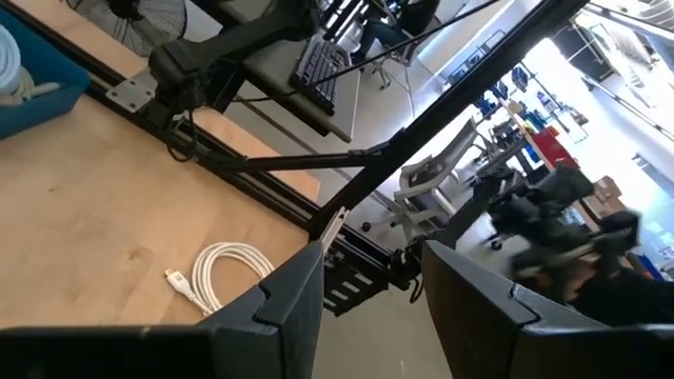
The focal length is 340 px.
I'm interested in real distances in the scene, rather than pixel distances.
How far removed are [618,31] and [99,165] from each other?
18.188 feet

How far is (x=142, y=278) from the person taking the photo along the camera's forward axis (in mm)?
452

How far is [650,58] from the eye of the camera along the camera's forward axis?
3841 millimetres

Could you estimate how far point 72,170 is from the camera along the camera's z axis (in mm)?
475

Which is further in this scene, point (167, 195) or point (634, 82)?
point (634, 82)

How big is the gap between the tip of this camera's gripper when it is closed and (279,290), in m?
0.044

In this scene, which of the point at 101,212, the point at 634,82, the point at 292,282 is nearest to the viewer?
the point at 292,282

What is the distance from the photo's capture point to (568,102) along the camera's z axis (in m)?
4.468

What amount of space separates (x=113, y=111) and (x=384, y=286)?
65.4cm

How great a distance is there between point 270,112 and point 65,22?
1879 millimetres

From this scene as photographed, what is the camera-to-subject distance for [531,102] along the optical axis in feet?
15.471

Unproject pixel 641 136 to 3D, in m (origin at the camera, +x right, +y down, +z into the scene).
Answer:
(3.413, -0.640, 3.811)

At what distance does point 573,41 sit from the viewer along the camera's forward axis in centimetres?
455.3

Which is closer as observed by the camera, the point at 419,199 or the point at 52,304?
the point at 52,304

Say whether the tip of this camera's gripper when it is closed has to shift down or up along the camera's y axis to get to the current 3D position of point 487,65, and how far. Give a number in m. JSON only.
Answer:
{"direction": "up", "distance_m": 0.199}

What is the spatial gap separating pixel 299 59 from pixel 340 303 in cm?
72.7

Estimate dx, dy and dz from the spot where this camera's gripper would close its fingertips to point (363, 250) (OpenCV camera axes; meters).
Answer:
(0.046, 0.115, 0.690)

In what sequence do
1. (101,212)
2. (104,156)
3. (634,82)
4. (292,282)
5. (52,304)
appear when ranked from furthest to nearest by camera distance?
(634,82) > (104,156) > (101,212) > (52,304) > (292,282)

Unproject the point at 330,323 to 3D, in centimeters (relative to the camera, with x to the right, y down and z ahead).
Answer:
(-5.2, 69.4, 180.5)

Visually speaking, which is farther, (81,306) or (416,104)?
(416,104)

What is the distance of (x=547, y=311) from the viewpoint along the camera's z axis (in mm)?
63

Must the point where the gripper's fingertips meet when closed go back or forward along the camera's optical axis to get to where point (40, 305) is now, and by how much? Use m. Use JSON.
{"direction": "forward", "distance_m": 0.257}

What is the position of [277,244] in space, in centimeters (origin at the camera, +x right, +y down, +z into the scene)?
(-11.9, 9.9, 65.3)

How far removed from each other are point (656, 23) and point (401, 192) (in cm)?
345.2

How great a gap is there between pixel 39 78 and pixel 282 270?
25.33 inches

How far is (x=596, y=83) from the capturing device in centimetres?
430.8

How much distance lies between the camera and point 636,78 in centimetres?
398.1
